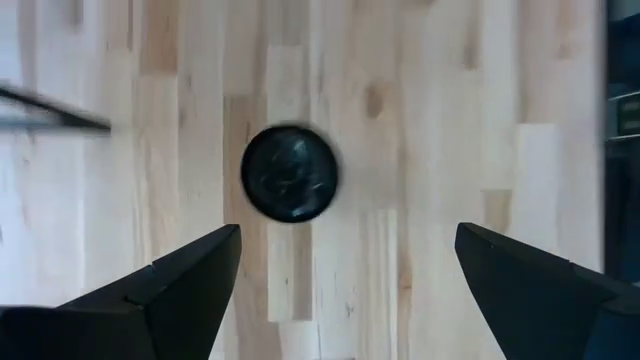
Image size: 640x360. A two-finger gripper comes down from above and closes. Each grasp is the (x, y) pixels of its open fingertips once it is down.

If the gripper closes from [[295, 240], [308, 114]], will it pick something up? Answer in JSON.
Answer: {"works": true}

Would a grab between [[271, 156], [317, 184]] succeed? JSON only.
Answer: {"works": false, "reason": "too_narrow"}

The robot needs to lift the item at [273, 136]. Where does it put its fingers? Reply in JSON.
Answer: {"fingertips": [[245, 215], [336, 138]]}

